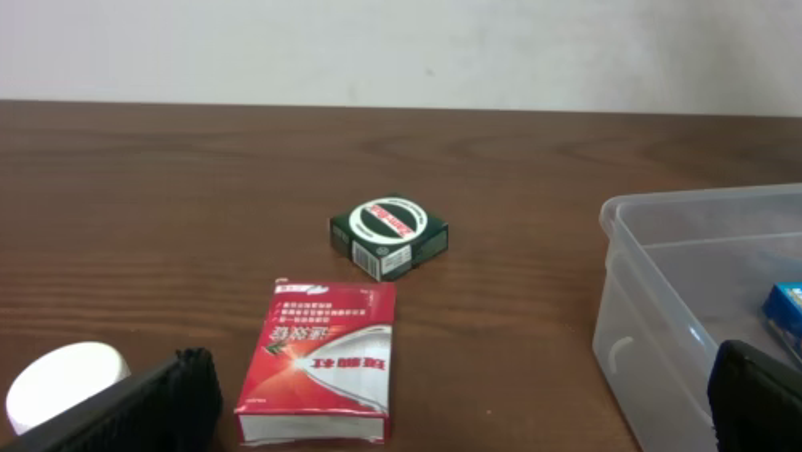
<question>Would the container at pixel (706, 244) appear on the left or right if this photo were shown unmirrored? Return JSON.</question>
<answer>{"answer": "right"}</answer>
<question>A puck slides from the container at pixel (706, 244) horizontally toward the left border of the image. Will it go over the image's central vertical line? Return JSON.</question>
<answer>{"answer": "yes"}</answer>
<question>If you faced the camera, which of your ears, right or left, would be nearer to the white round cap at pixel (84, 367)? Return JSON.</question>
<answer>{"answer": "right"}</answer>
